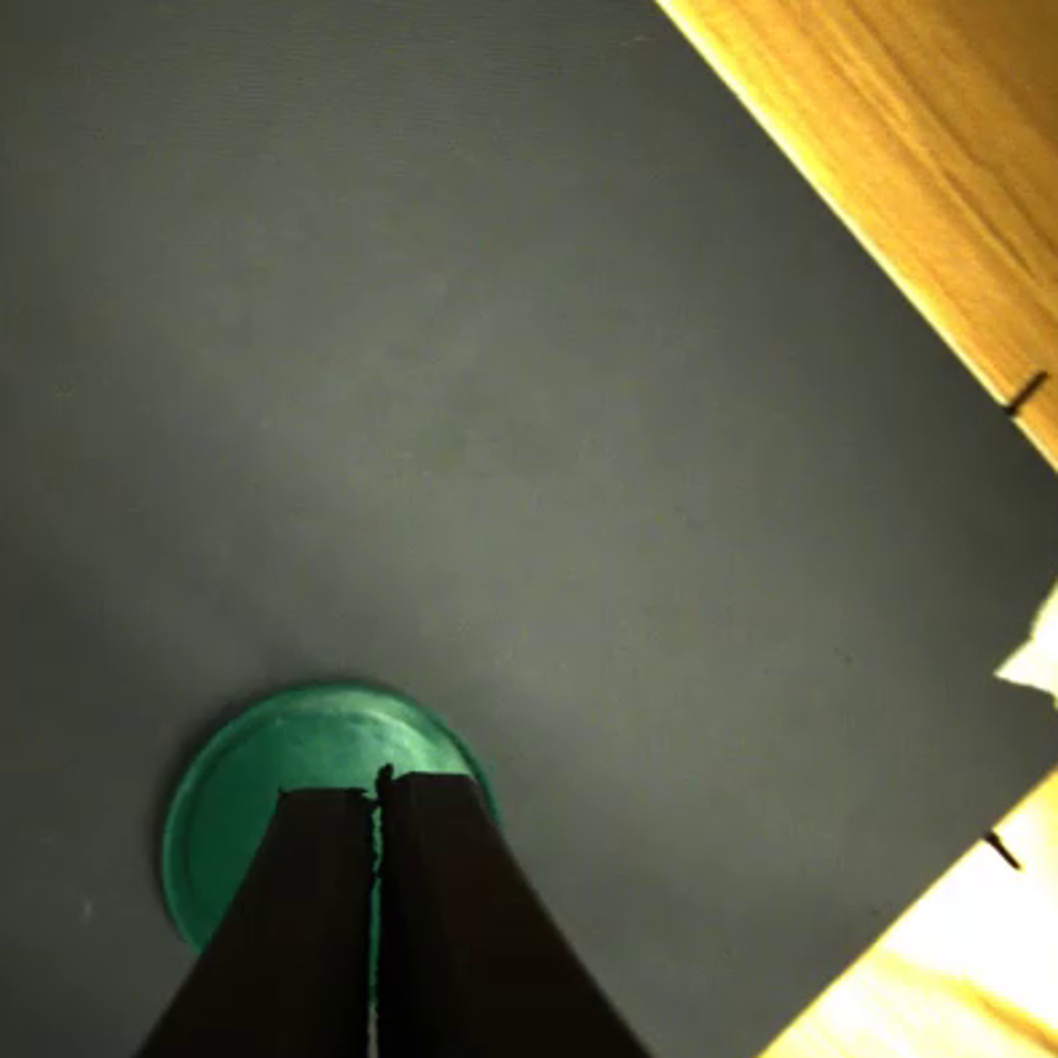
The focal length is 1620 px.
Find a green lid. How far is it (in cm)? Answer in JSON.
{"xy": [212, 804], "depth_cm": 35.9}
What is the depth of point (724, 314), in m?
0.364
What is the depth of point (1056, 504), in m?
0.385
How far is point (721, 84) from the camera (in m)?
0.356
